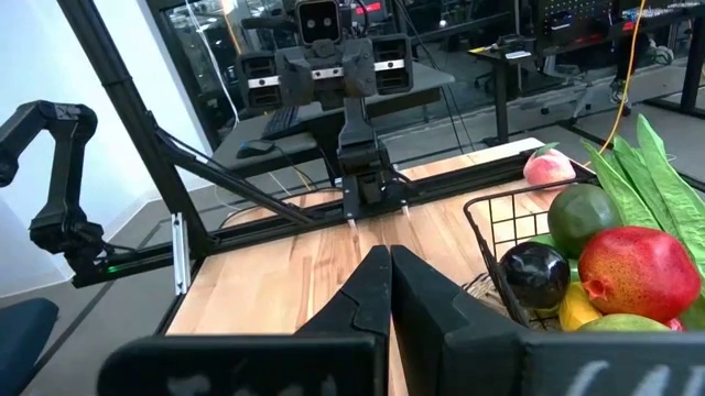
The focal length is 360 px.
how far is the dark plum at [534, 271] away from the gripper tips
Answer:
260 millimeters
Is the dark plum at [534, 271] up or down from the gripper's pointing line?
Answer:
down
